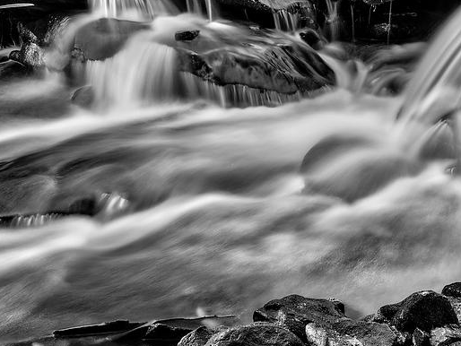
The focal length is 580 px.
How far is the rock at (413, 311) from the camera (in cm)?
267.6
